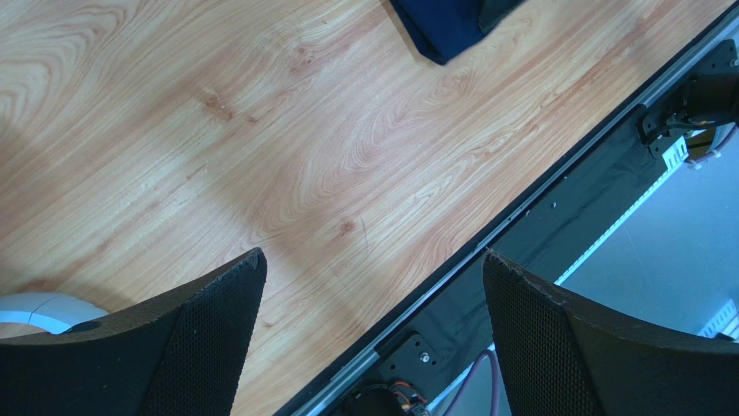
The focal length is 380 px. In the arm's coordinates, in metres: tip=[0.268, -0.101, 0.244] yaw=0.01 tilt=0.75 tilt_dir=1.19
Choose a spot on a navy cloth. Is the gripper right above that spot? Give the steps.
Navy cloth: at (442, 22)
Going straight down, the gripper lands at: (294, 186)
Gap right in the image ≈ 0.150 m
Gap up in the image ≈ 0.162 m
Image right, in the arm's axes = (cos(yaw), sin(yaw)) = (cos(0.01), sin(0.01)) = (1.000, 0.010)
Image up, in the arm's axes = (-sin(yaw), cos(yaw)) = (-0.010, 1.000)
Move = gap right × image right + gap up × image up = 0.150 × (1.000, 0.010) + 0.162 × (-0.010, 1.000) = (0.148, 0.164) m
New position = tip + move = (0.268, -0.101) + (0.148, 0.164) = (0.416, 0.063) m
Distance to move = √(0.148² + 0.164²) = 0.221 m
Lined up (within 0.02 m)? 0.221 ≥ 0.02, so no
